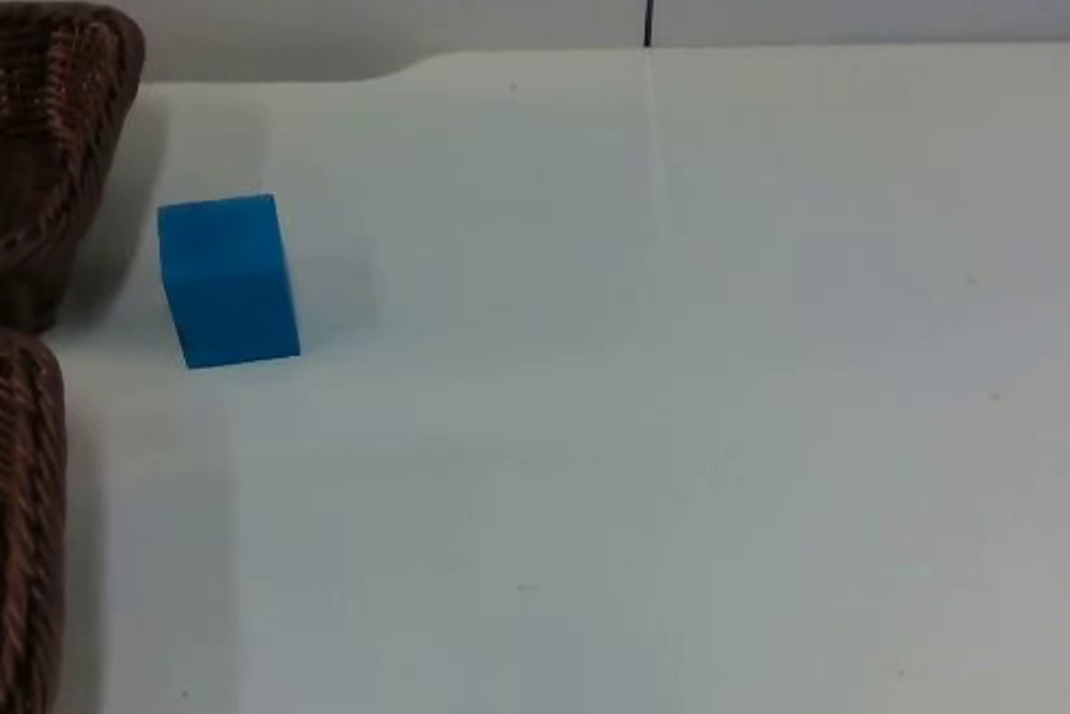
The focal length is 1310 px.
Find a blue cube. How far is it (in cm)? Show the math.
Pixel: (229, 281)
Edges: (215, 201), (238, 363)
Span in the image = √((238 - 215)² + (363 - 201)²) = 164 px
Actual span ≈ 6.7 cm
Depth = focal length × actual span / span in the image = 1310 × 6.7 / 164 = 53.5 cm
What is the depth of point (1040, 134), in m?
0.665
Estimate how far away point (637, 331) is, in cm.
57.6
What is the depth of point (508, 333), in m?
0.576
